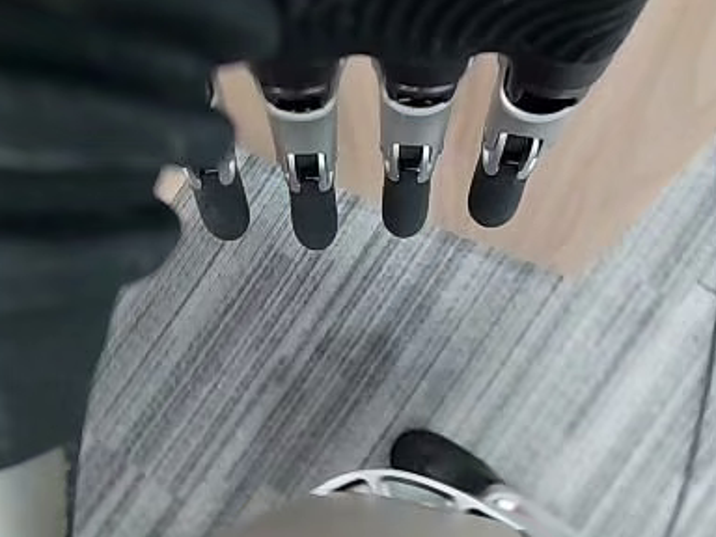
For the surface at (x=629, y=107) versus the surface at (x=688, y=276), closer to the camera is the surface at (x=629, y=107).
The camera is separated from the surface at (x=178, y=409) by 610 mm.
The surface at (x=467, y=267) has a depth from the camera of 641 mm.
